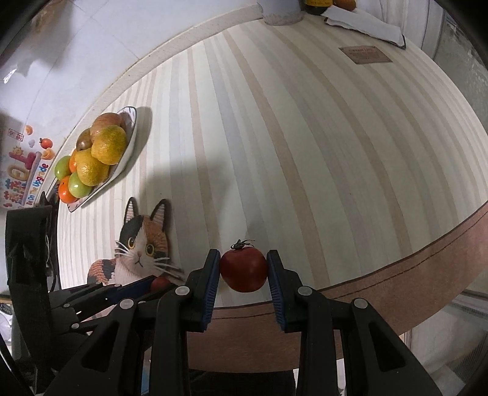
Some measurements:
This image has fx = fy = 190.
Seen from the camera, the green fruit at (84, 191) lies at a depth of 24.8 cm.
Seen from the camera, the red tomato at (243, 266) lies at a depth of 10.8 cm.
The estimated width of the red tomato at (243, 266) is 3.1 cm.
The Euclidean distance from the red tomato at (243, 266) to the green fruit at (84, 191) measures 32.2 cm.
